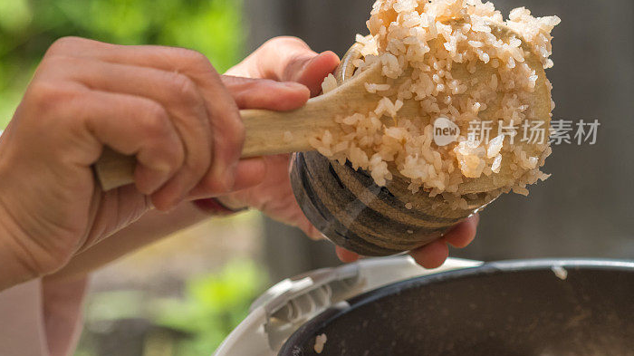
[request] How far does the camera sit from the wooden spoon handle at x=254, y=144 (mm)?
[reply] 455 mm.
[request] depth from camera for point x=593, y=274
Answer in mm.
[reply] 538 mm.
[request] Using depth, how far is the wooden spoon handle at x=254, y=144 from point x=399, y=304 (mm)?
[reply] 128 mm.
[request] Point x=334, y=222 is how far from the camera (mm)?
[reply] 502 mm.
